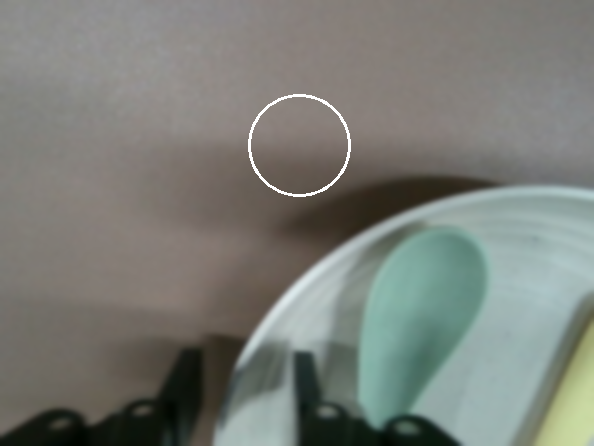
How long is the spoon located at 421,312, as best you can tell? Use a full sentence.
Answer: The overall length of the spoon located at 421,312 works out to 70 mm.
